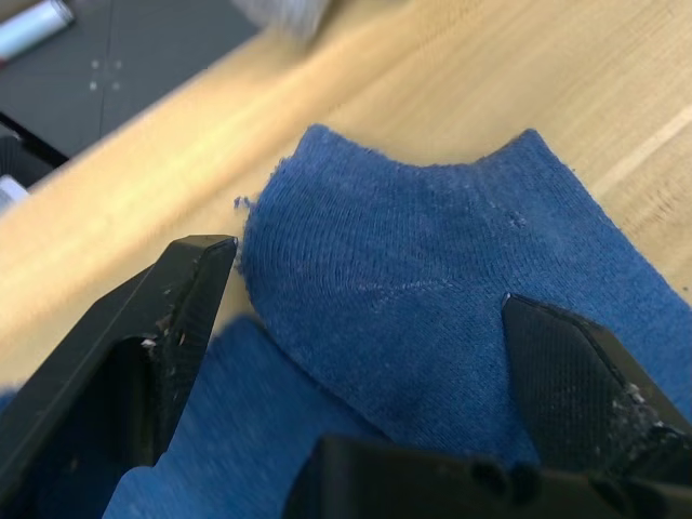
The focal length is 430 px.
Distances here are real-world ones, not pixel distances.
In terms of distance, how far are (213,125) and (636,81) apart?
12.8 centimetres

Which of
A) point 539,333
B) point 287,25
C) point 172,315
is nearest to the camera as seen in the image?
point 172,315

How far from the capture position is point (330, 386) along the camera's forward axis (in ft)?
0.329

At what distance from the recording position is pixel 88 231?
12.8 cm

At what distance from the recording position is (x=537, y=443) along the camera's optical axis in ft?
0.280

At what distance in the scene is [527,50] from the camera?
5.16 inches

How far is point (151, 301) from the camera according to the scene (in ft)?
0.221

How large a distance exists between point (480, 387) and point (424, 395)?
0.013 metres

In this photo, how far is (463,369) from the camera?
0.100 m

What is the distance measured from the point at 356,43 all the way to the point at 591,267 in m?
0.097

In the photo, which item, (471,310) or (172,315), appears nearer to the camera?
(172,315)

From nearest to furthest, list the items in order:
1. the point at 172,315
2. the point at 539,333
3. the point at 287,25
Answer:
the point at 172,315 → the point at 539,333 → the point at 287,25

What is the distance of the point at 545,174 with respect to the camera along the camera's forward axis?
0.119m

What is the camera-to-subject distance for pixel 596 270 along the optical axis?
108 millimetres

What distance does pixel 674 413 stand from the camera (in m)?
0.063

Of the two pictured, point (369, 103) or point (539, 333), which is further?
point (369, 103)

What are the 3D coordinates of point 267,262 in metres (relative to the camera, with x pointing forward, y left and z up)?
(0.108, 0.019, -0.001)

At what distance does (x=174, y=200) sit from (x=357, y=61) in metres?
0.072

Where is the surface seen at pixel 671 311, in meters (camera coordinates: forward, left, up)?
(0.103, -0.080, -0.013)

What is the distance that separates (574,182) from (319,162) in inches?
2.80

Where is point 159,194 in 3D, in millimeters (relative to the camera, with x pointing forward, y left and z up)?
(130, 56, 19)

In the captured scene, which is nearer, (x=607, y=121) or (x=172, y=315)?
(x=172, y=315)
